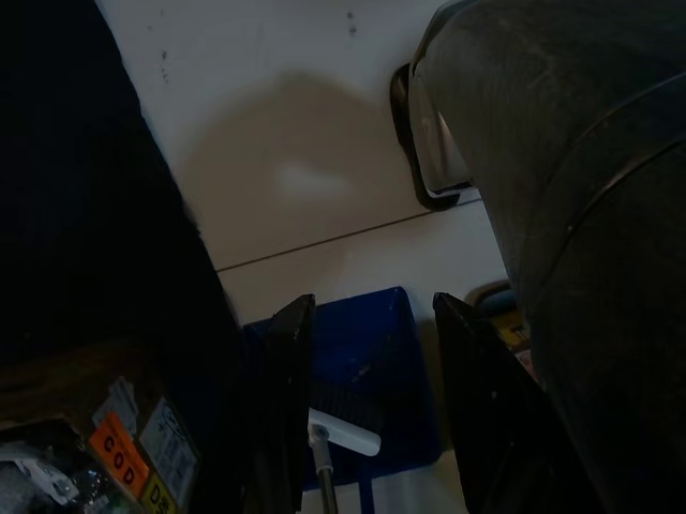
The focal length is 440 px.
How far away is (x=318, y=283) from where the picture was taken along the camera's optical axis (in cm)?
52.8

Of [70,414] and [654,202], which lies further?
[70,414]

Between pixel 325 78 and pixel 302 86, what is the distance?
0.077 feet

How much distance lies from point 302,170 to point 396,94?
0.403ft

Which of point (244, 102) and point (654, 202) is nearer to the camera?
point (654, 202)

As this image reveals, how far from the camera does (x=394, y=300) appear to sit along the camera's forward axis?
0.55 metres

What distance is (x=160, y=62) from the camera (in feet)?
1.39

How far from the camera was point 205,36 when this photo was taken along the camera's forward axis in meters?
0.41

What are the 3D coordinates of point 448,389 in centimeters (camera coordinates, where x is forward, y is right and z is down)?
(9.5, 2.2, 2.8)

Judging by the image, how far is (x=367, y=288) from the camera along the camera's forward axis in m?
0.54

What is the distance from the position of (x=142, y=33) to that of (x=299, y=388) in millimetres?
447

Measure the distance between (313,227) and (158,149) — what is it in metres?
0.18

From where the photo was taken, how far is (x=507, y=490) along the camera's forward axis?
6.9 centimetres

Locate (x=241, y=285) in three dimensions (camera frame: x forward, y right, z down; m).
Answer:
(0.527, -0.126, 0.034)

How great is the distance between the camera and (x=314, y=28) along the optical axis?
41.5 cm

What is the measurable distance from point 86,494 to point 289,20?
53.4cm

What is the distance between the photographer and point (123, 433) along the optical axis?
0.50m

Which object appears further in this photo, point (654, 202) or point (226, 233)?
point (226, 233)

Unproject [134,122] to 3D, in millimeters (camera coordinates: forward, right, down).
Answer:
(448, -217, -137)

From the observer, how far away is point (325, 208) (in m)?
0.49

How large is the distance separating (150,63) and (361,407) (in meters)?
0.48
